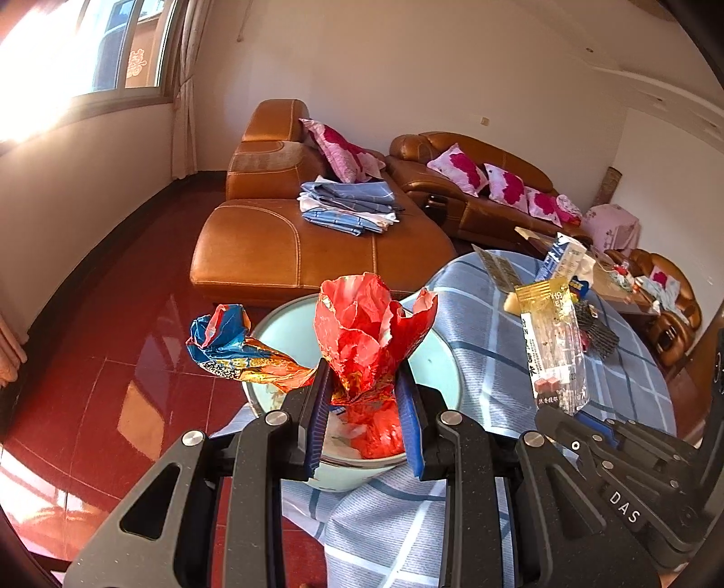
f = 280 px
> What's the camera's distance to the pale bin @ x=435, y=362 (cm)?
32
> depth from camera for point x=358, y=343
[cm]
9
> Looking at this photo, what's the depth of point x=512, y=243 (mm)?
2082
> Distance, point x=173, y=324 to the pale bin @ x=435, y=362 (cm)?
106
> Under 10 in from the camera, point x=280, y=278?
no
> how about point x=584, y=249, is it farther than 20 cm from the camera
yes
